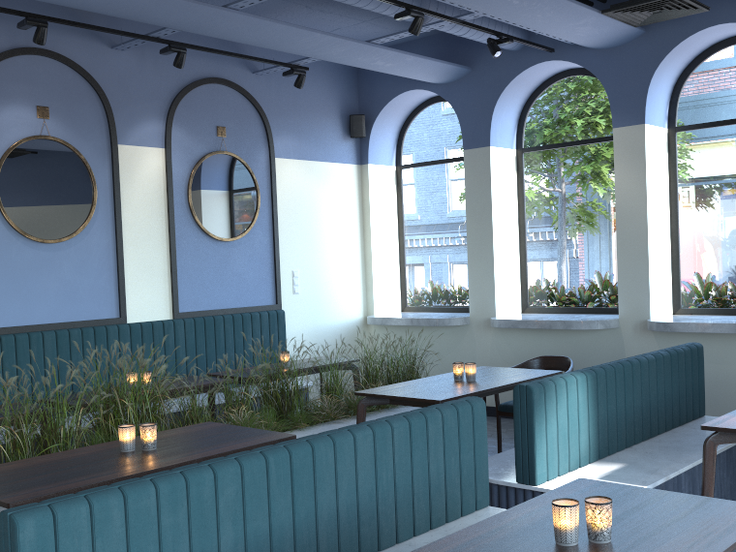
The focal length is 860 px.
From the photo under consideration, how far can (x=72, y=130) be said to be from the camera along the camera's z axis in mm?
7033

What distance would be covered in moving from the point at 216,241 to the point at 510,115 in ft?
10.5

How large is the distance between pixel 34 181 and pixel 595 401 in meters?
4.63

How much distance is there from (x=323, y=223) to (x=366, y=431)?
5998 mm

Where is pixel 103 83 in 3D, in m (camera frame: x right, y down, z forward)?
(-2.23, -1.62, 7.26)

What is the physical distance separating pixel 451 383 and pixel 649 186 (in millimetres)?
2964

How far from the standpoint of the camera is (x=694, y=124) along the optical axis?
7.59m

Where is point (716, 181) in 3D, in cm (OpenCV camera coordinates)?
(303, -82, 750)

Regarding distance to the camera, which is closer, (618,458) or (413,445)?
(413,445)

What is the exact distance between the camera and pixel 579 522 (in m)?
2.64

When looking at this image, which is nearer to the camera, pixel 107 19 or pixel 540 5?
pixel 540 5

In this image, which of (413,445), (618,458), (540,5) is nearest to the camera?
(413,445)

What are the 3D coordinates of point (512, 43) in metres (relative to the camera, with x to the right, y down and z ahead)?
(1.22, -1.96, 7.28)

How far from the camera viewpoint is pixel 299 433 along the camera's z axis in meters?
5.68

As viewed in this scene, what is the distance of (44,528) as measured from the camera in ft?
7.61

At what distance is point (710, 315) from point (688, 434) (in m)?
2.60

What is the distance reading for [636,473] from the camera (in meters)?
4.39

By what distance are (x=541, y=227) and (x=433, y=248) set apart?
1396mm

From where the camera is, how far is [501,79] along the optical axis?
8355 mm

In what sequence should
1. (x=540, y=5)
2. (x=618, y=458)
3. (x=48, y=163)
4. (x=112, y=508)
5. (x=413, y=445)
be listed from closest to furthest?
1. (x=112, y=508)
2. (x=413, y=445)
3. (x=618, y=458)
4. (x=540, y=5)
5. (x=48, y=163)

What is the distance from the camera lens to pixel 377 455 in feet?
10.9

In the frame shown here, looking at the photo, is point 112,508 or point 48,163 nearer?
point 112,508

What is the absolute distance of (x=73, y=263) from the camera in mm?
7012
